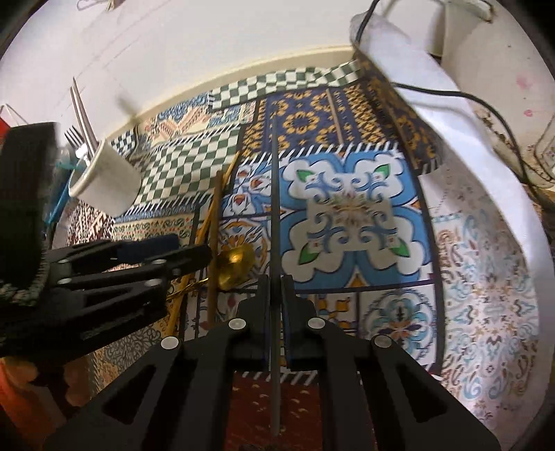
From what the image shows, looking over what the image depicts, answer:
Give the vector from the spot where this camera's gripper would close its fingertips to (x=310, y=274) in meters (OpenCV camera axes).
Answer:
(0.030, -0.002, 0.033)

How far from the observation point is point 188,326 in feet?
0.57

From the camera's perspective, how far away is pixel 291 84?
0.845 ft

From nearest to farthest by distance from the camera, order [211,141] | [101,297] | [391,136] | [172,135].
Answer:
[101,297] → [391,136] → [211,141] → [172,135]

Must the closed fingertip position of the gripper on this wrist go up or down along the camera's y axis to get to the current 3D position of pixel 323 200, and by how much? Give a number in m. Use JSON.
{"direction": "up", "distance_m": 0.061}

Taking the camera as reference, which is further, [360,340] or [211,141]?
[211,141]

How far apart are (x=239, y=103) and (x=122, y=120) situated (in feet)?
0.89

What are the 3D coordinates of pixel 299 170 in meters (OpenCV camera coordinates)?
(0.027, -0.057, 0.201)

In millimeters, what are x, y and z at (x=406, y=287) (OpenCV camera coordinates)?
(103, 44, 136)

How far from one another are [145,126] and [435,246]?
469mm

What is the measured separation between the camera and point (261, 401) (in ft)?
0.43

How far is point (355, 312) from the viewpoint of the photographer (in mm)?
142

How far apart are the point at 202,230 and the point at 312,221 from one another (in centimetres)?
10.4

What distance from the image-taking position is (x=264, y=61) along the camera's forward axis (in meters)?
0.25

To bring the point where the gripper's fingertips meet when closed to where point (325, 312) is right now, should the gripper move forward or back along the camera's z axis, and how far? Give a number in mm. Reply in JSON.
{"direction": "forward", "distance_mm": 19}

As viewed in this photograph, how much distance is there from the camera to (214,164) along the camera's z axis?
0.24 metres

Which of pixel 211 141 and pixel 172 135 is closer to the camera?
pixel 211 141

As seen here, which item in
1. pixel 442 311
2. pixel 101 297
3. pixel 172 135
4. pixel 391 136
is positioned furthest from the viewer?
pixel 172 135

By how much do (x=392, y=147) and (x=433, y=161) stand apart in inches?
1.87

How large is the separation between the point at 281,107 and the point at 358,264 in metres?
0.21

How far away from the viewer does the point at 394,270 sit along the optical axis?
14.4 cm

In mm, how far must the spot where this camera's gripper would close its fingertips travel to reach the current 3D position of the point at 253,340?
57

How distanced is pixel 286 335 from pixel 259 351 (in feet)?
0.04

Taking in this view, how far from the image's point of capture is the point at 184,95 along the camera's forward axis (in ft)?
0.95

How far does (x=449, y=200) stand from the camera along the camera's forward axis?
14.2 cm

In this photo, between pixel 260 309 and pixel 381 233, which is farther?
pixel 381 233

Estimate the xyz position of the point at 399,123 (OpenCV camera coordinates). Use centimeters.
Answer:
(14.3, -11.8, 18.7)
